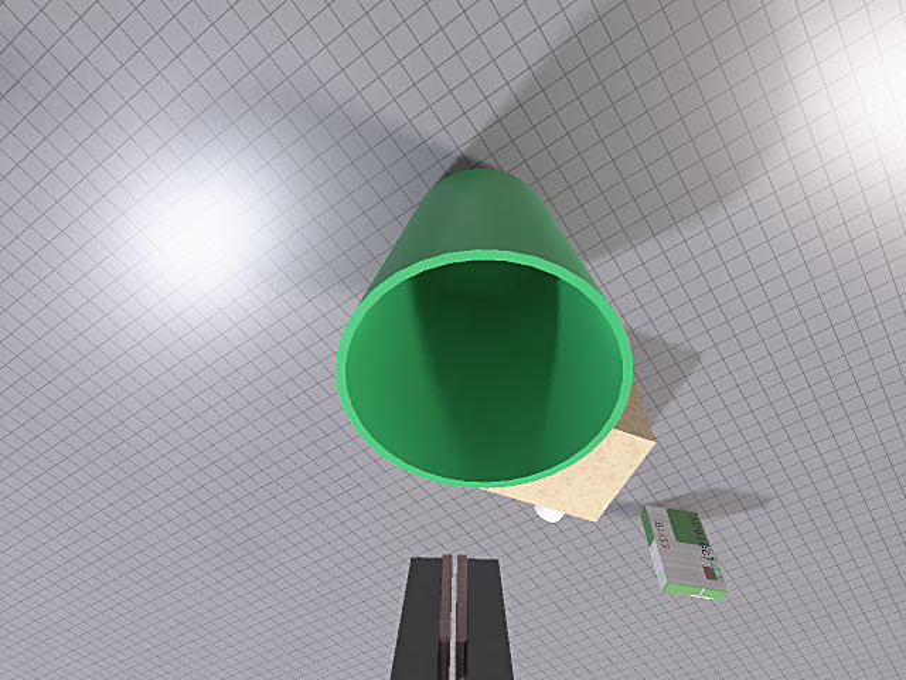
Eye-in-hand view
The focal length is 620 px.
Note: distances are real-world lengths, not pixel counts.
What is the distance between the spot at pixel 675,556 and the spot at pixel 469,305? 190 millimetres
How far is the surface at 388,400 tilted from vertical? 7 degrees
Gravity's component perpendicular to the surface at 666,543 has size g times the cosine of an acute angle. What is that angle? 90 degrees
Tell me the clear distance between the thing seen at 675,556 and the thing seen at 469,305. 163 millimetres
